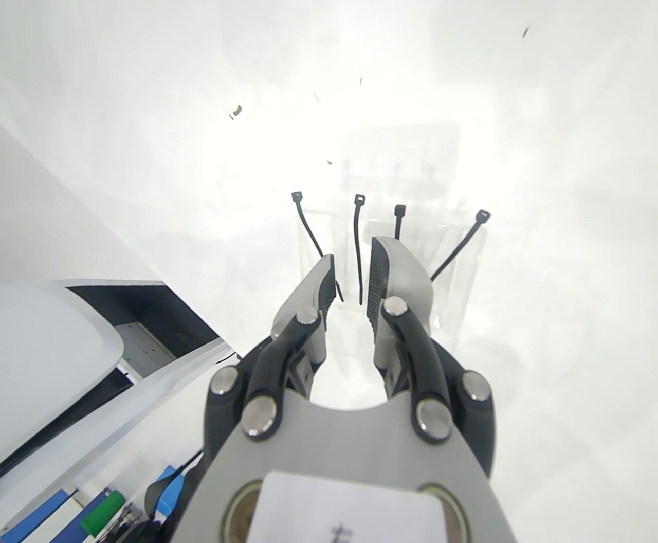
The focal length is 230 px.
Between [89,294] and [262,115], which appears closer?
[262,115]

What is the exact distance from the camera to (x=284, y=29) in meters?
0.133

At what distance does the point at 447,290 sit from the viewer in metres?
0.154

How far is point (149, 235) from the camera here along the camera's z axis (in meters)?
0.236

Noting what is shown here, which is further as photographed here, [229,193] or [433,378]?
[229,193]

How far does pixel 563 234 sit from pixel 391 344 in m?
0.117

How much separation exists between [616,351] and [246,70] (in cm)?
28.4

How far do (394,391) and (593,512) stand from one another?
0.850 feet

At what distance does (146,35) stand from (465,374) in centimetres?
27.7

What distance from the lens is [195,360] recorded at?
0.403 m

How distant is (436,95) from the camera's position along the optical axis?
4.75 inches

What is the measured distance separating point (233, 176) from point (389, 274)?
0.491 ft

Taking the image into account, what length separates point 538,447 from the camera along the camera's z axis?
0.565 feet

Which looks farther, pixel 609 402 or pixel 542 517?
pixel 542 517

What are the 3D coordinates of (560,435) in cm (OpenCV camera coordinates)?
(15.1, 12.9, 16.3)

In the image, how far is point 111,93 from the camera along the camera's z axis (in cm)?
18.8

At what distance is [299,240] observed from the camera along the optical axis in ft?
0.587

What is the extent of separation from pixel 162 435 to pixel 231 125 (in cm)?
359.6

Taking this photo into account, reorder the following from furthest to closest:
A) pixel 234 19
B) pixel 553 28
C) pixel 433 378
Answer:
pixel 234 19 → pixel 553 28 → pixel 433 378

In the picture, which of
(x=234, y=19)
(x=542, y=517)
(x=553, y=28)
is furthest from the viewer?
(x=542, y=517)

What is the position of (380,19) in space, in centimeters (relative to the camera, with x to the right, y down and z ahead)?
(1.6, -12.0, 11.8)

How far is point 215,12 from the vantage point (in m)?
0.142

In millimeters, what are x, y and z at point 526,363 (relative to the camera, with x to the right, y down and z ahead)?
(119, 73, 154)
